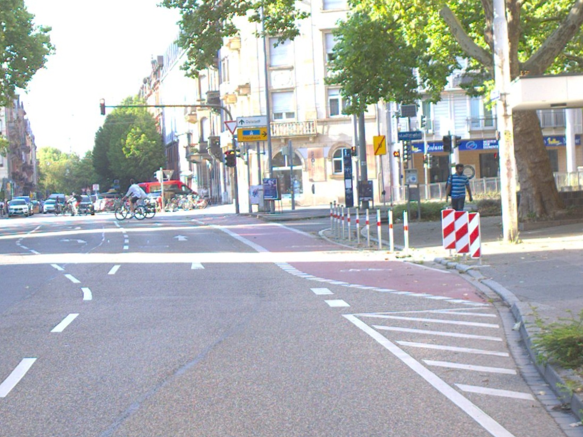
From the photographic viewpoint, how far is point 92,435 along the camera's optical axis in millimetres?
11388

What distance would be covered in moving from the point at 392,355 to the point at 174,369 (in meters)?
2.24

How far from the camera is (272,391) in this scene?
13.7 meters

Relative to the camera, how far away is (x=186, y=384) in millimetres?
14369

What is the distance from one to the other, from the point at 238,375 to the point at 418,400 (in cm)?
225

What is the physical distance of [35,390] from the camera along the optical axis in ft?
45.7

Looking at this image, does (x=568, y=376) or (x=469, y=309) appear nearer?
(x=568, y=376)

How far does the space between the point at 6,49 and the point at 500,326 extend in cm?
6044

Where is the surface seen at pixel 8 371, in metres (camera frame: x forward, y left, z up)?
(15.50, 2.42, -1.30)

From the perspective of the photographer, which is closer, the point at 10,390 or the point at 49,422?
the point at 49,422

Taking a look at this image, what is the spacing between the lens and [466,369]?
15.2 meters

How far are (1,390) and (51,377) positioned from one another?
0.94 m

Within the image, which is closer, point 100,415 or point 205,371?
point 100,415

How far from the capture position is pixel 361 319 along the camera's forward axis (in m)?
20.7

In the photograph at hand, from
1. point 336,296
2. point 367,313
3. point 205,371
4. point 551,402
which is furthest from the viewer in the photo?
point 336,296

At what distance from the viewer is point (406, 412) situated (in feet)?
41.2

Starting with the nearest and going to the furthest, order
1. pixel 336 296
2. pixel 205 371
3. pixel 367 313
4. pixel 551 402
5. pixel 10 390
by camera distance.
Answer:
pixel 551 402 → pixel 10 390 → pixel 205 371 → pixel 367 313 → pixel 336 296

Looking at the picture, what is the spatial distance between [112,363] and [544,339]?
158 inches

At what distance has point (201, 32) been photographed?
2054 inches

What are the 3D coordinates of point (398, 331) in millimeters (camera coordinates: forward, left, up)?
(19209, -1121, -1178)

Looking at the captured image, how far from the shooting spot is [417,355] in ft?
54.1

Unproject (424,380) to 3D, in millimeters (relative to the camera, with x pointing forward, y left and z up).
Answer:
(14429, -1047, -1274)

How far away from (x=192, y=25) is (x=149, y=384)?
125ft
